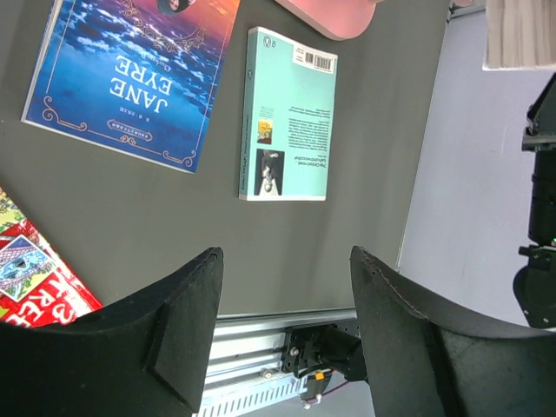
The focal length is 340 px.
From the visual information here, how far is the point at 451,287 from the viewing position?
0.741 meters

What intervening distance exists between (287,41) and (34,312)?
377 millimetres

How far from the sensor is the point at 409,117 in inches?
27.06

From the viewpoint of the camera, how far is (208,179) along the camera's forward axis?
383 mm

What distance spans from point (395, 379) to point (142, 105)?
0.295 meters

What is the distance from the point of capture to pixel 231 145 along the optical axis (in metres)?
0.398

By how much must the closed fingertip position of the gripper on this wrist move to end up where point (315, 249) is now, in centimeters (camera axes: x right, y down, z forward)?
(5.1, 4.5, 38.6)

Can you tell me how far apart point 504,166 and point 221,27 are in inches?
25.46

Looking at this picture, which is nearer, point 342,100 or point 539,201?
point 539,201

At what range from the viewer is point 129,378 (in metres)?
0.063

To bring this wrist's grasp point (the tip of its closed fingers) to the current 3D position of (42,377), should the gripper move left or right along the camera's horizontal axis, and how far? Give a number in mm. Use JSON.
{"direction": "left", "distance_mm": 33}

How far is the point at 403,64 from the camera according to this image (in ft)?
2.106

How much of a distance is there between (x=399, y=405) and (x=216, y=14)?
36.3cm

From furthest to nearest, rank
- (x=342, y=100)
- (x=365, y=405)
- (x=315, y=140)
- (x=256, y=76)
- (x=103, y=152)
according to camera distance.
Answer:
(x=365, y=405) > (x=342, y=100) > (x=315, y=140) > (x=256, y=76) > (x=103, y=152)

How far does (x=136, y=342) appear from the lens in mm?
65

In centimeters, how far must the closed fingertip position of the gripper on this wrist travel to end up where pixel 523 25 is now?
21.6

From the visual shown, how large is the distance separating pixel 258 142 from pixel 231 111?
4.7 centimetres

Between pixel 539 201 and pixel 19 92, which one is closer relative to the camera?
pixel 19 92

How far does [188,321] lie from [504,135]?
0.812 m

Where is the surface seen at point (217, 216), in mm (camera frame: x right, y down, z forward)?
(-76, 9, 399)

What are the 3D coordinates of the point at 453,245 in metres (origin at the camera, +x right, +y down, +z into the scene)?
(0.381, 0.081, 0.749)

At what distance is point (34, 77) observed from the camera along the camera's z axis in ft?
0.811

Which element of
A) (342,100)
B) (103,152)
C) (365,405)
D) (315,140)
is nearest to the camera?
(103,152)

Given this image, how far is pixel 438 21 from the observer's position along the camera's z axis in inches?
28.44

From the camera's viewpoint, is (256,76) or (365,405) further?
(365,405)

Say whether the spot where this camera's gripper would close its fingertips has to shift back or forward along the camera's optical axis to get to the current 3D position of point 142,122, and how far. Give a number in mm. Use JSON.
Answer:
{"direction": "forward", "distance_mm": 150}

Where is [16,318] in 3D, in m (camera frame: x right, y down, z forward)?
(-0.207, 0.085, 0.261)
